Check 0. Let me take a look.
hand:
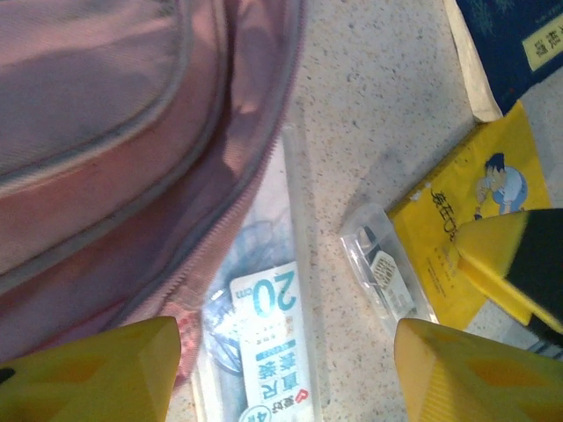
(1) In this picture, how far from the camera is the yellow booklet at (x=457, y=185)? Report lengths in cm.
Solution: 30.1
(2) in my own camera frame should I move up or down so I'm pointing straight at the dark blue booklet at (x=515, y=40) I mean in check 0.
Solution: up
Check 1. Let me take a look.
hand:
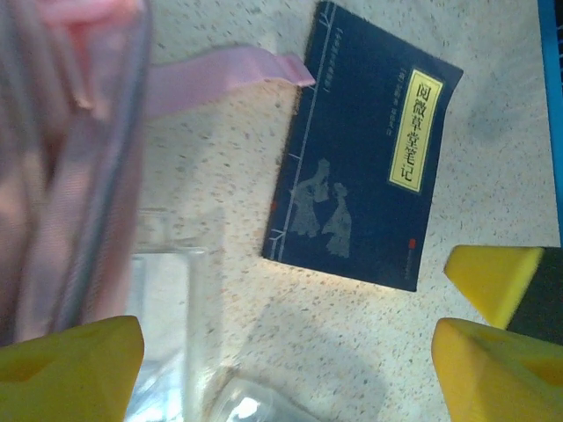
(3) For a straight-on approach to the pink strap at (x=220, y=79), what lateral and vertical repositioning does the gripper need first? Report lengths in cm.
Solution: left by 4.0 and up by 5.0
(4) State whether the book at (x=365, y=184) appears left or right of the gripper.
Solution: right
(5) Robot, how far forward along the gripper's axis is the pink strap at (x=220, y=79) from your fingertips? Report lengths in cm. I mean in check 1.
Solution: 14.7
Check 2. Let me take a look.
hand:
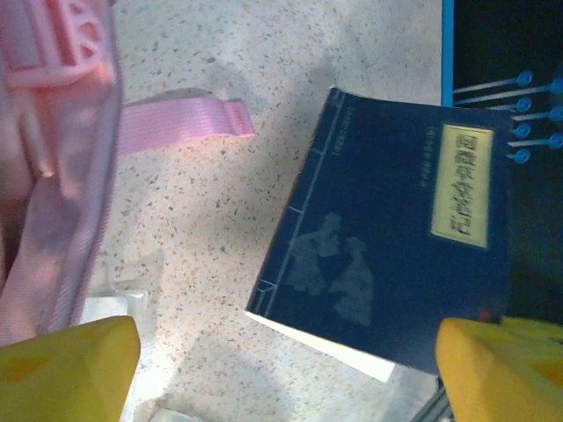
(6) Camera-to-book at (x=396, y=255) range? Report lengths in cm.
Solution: 19.5
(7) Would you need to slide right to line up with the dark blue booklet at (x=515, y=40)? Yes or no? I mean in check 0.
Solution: yes
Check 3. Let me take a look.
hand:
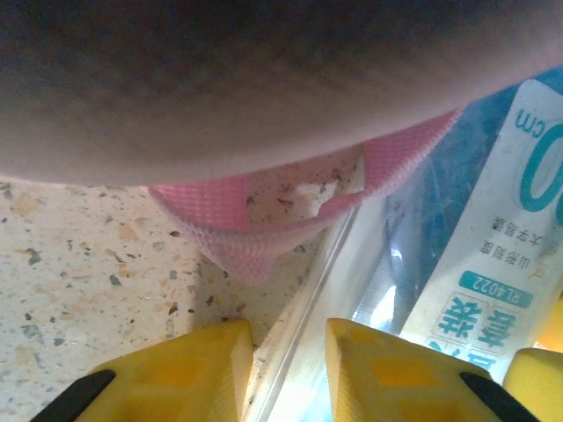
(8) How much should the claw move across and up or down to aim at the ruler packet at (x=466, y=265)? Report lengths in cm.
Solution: right by 5.7 and up by 0.8
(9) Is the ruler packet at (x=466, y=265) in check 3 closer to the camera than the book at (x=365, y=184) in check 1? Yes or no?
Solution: yes
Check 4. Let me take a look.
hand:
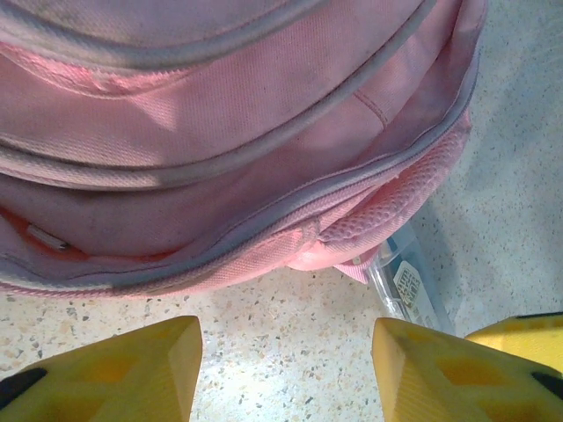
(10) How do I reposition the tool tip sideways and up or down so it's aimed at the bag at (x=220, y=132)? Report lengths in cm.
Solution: left by 2.0 and up by 4.7
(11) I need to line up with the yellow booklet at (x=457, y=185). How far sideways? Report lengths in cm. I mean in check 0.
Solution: right by 15.1
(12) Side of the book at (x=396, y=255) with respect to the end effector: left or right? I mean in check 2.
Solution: right
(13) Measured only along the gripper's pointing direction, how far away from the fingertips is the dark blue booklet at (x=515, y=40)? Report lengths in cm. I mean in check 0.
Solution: 29.5
